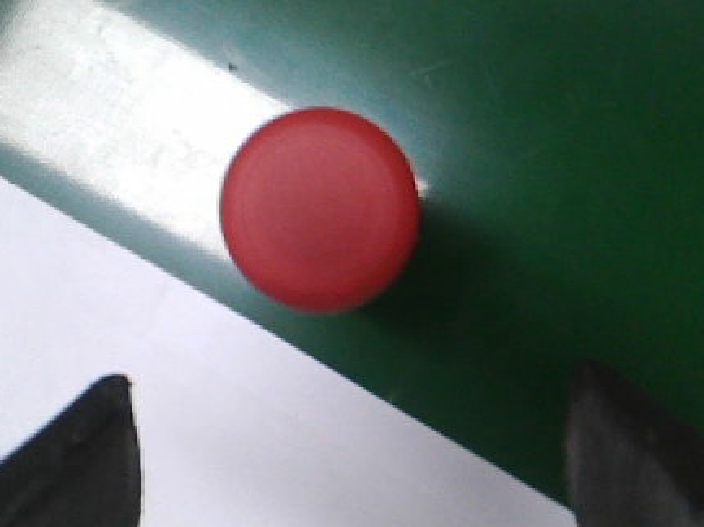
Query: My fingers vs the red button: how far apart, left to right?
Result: left 0.8 centimetres
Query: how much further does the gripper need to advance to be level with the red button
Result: 3.2 centimetres
